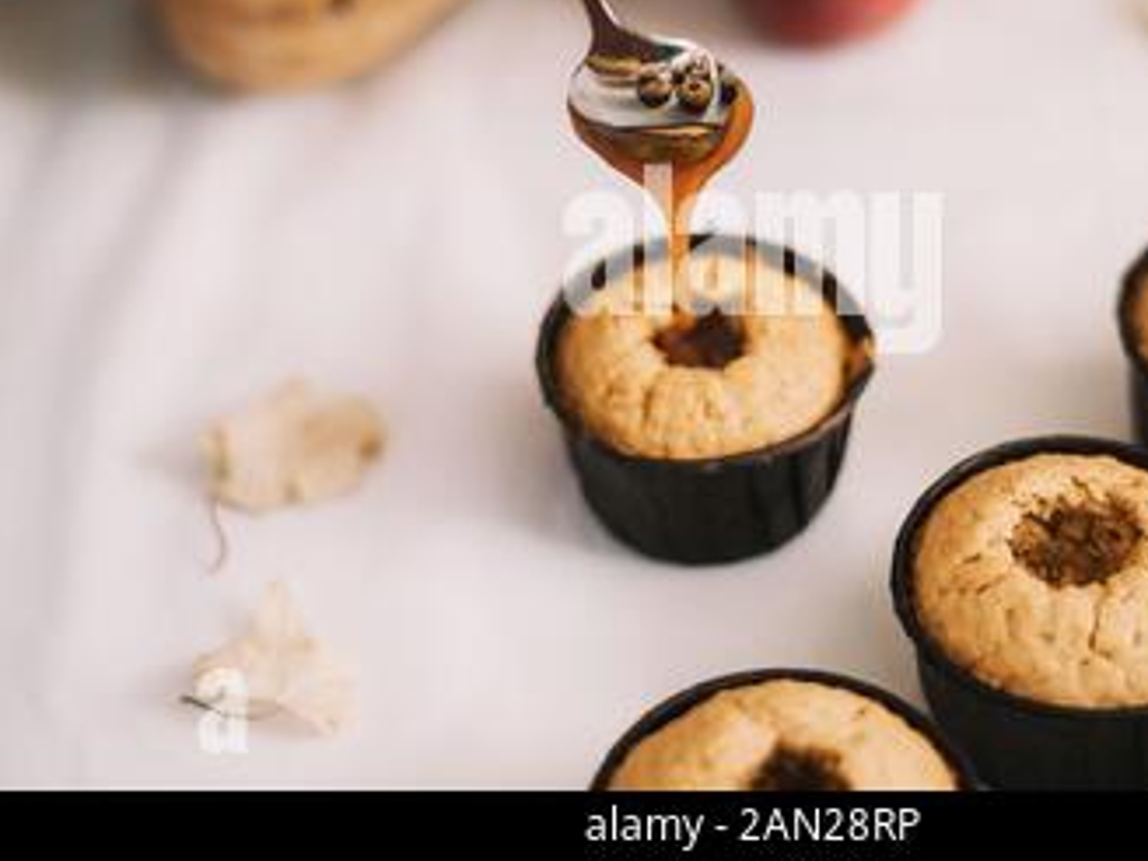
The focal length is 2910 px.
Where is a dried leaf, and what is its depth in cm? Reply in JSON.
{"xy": [292, 449], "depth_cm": 68.3}
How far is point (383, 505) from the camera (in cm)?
67.4
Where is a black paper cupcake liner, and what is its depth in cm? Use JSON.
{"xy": [1048, 726], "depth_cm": 58.7}
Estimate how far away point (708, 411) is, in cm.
63.9
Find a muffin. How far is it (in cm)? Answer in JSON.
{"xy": [782, 740], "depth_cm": 57.3}
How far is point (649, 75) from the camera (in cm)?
63.5
